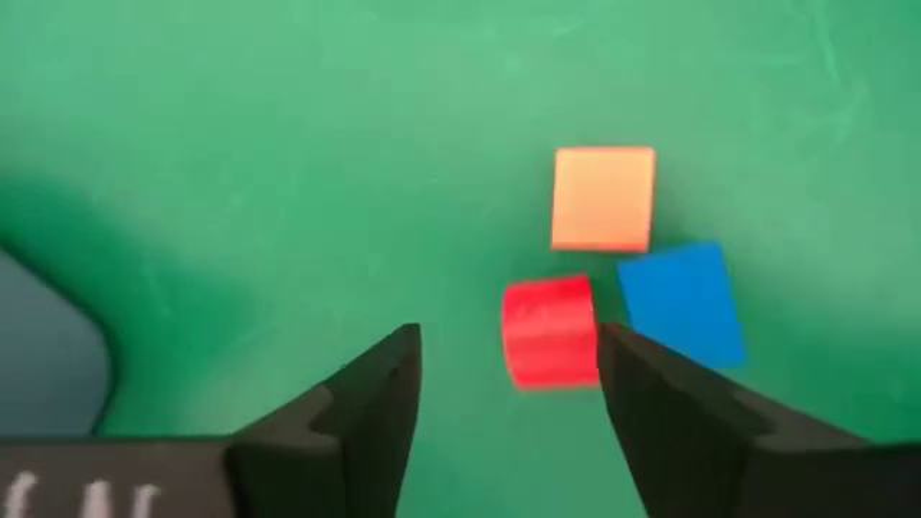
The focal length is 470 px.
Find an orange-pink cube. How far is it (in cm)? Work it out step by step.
Position in the image: (602, 197)
Edge pixels: (603, 147), (603, 251)
Apparent size = 251 - 147 = 104 px
True size ≈ 3.2 cm
Depth = focal length × true size / apparent size = 470 × 3.2 / 104 = 14.5 cm
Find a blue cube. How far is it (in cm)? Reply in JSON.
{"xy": [684, 301], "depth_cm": 13.3}
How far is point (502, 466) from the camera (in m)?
0.185
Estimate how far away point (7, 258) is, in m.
0.236
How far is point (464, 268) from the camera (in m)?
0.177
